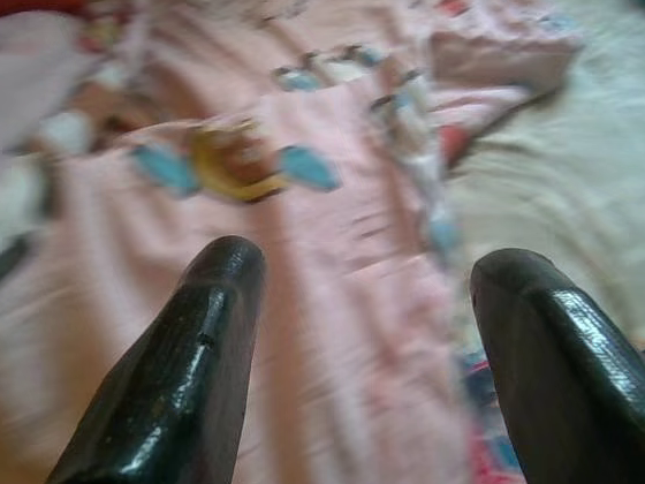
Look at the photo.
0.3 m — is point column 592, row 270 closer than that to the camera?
no
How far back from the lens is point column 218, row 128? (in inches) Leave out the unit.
12.0
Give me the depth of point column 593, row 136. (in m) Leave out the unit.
0.550
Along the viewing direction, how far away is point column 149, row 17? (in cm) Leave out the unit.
54.9
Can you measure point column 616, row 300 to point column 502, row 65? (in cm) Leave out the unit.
31.6
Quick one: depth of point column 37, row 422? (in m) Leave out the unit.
0.186
